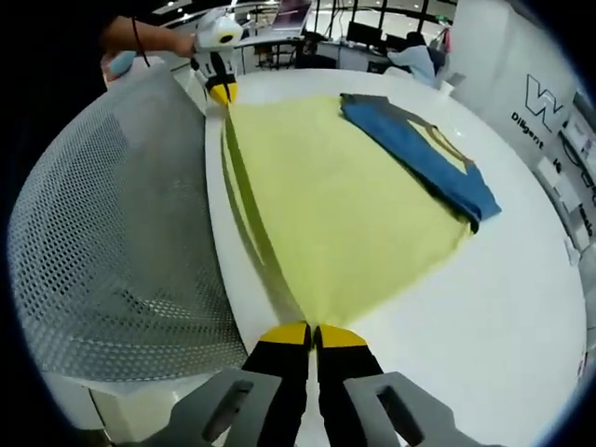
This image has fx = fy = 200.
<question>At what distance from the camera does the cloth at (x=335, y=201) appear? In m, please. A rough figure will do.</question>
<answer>0.20 metres.</answer>
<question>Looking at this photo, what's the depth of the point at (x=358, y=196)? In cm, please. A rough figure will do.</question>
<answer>20 centimetres.</answer>
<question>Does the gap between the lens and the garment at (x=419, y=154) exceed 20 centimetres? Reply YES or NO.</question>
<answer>YES.</answer>
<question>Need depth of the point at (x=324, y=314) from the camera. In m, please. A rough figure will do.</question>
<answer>0.14 metres.</answer>
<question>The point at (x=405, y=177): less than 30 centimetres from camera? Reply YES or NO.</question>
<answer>YES.</answer>
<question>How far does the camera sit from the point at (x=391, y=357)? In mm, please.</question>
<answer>123 millimetres.</answer>
